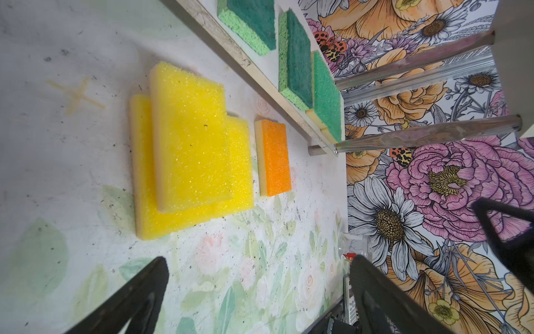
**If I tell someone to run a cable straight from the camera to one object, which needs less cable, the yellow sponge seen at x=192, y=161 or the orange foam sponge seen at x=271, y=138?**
the yellow sponge

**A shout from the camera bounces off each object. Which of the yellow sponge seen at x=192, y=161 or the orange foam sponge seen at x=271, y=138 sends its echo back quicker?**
the yellow sponge

